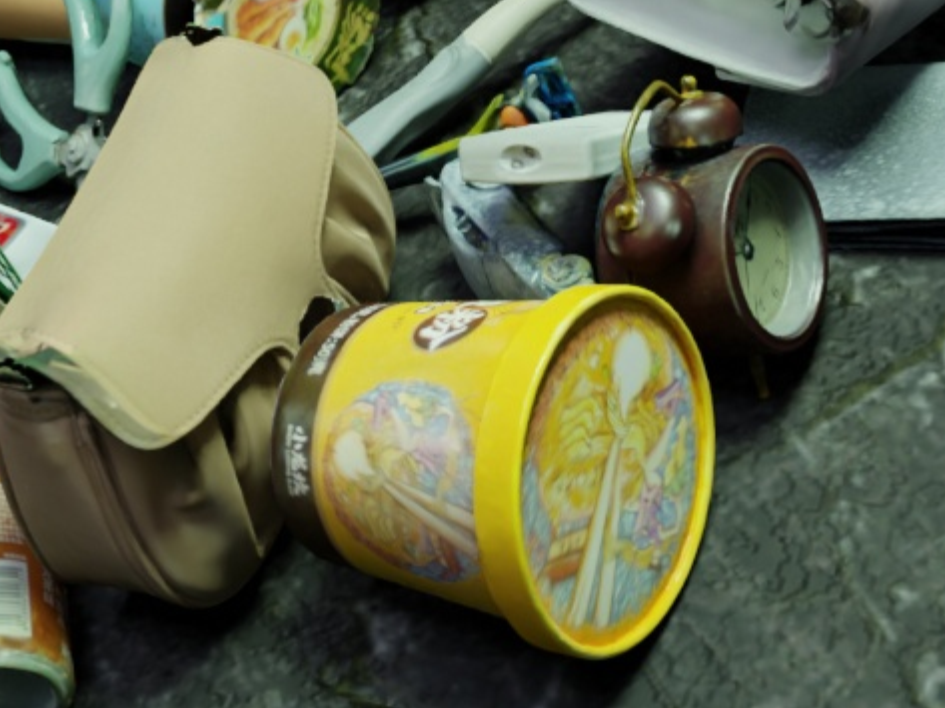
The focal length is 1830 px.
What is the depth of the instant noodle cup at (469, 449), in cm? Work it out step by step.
Endpoints: (275, 471), (715, 471)
Physical size ≈ 14.9 cm
Size in the image = 715 - 275 = 440 px
Distance from the camera = focal length · physical size / size in the image = 1830 · 14.9 / 440 = 62.0 cm
